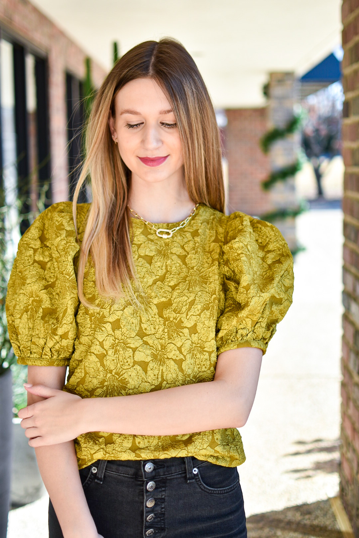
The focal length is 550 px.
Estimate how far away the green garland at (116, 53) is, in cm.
412.1
